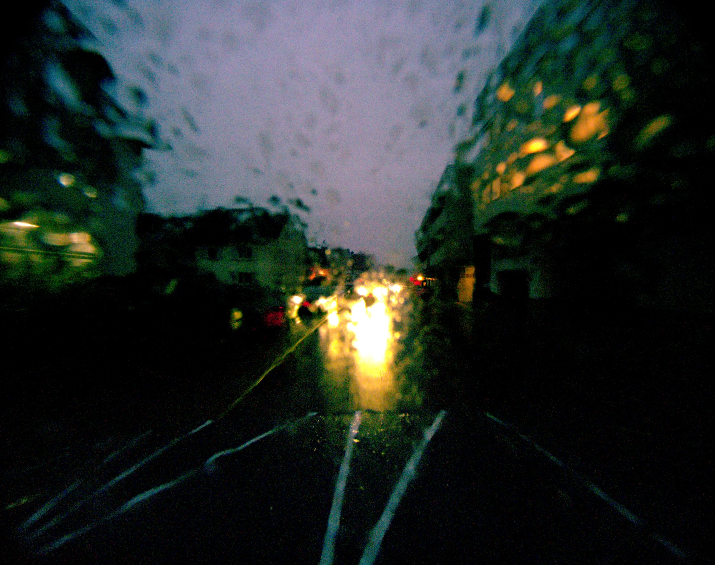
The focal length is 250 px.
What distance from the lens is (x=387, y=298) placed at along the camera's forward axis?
28.2m

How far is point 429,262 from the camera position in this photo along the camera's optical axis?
103ft

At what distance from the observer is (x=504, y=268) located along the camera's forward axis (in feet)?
41.0

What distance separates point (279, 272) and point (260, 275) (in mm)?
1989

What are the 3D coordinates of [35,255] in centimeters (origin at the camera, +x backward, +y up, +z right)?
(-689, 82, -889)

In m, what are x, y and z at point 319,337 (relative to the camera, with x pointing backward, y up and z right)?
(-8.19, -1.69, -1.30)

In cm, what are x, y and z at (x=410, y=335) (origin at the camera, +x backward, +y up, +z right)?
(-832, -166, 171)

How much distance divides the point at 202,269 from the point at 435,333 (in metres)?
24.8

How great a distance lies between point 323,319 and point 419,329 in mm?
4999

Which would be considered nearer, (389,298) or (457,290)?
(457,290)

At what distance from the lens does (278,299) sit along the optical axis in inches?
262

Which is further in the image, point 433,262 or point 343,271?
point 343,271

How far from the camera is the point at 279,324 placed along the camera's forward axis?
21.5ft

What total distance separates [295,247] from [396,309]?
17.1 m

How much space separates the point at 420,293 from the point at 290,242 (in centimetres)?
1577

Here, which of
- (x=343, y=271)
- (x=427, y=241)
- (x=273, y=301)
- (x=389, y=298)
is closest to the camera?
(x=273, y=301)

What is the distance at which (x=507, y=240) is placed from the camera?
1218cm

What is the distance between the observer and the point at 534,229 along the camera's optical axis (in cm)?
1040

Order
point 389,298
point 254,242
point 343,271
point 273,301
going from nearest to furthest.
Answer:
point 273,301, point 254,242, point 389,298, point 343,271

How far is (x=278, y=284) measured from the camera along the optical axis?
25.1 metres

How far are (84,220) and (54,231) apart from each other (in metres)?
0.98

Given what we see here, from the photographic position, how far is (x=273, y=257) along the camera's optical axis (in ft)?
79.7

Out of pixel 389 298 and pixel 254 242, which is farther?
pixel 389 298
